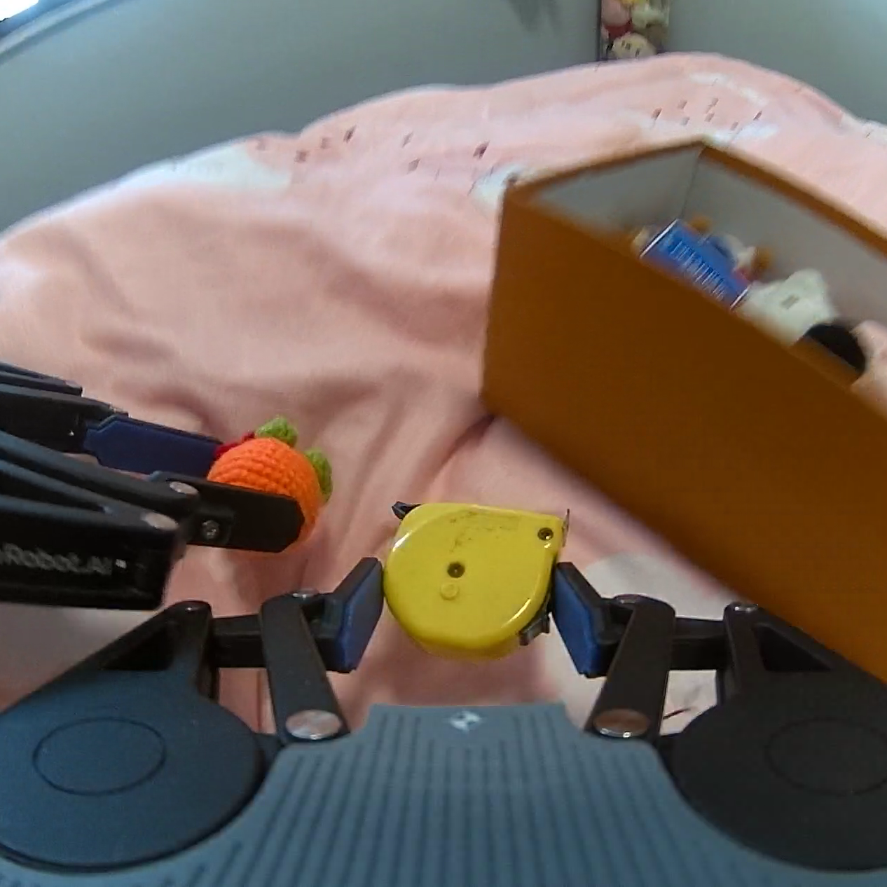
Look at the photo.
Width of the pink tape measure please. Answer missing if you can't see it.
missing
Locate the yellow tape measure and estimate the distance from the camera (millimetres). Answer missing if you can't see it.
(x=470, y=578), 130 millimeters
